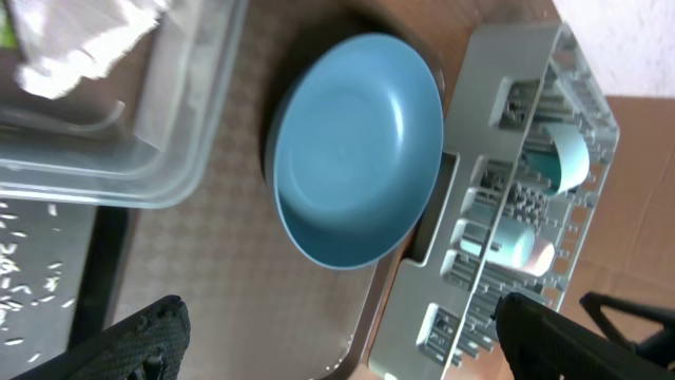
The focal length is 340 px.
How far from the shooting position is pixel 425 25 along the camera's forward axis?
375 mm

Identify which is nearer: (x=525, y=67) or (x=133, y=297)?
(x=133, y=297)

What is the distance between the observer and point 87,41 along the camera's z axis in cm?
14.2

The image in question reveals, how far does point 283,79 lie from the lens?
0.275 m

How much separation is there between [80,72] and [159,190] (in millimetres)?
88

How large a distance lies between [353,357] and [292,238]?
24.8 cm

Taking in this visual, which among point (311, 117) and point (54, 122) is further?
point (311, 117)

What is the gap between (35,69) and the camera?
6.26 inches

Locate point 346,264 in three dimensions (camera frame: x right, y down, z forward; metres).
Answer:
(0.006, 0.066, 0.310)

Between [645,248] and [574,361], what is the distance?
94.4cm

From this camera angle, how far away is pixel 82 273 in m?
0.216

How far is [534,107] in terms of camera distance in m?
0.375

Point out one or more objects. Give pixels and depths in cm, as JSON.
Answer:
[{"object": "crumpled white wad", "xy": [74, 48], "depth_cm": 14.1}, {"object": "light-blue cup", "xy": [559, 158], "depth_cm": 48.6}]

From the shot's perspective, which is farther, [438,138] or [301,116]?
[438,138]

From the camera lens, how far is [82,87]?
192 millimetres

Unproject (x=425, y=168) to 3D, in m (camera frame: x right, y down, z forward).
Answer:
(0.092, -0.024, 0.368)

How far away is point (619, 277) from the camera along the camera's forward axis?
2.552 ft

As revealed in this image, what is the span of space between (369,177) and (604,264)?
2.488 ft
